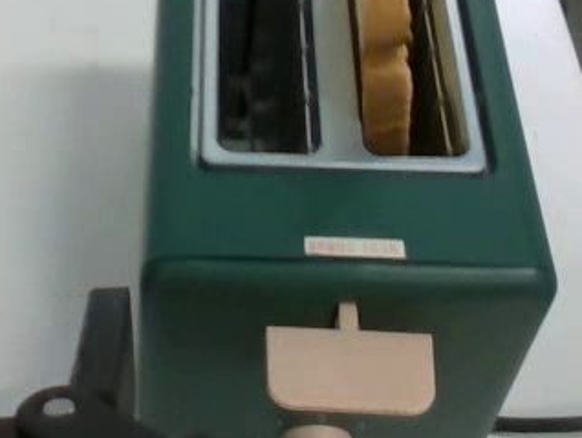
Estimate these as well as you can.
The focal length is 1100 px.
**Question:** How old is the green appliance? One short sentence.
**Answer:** I can't tell its age from the photo.

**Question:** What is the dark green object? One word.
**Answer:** Toaster

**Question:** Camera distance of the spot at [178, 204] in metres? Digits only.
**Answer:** 0.34

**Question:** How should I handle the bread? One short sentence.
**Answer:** Grip it gently by its exposed top edge and lift it straight up, since it may be hot.

